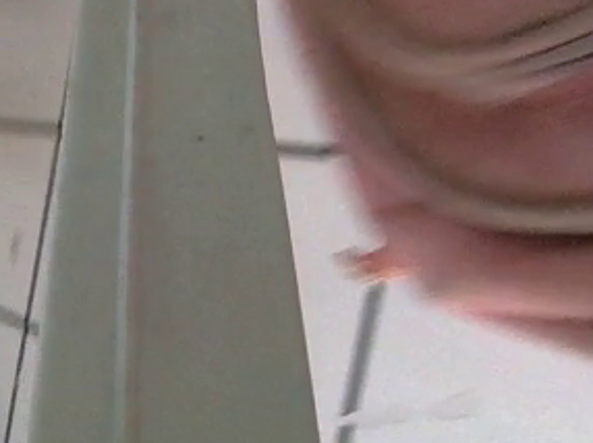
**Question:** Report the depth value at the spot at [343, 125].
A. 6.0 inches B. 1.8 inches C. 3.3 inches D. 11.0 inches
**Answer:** D

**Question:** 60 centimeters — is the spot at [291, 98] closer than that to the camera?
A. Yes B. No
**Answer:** A

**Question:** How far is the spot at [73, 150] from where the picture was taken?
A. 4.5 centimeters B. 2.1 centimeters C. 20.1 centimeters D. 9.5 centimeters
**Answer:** D

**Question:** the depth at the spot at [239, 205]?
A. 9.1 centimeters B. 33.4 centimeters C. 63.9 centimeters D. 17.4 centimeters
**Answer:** A

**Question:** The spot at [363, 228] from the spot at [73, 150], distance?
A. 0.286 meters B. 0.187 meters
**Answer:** B

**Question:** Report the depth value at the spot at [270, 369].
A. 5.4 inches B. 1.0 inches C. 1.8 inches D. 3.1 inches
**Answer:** D

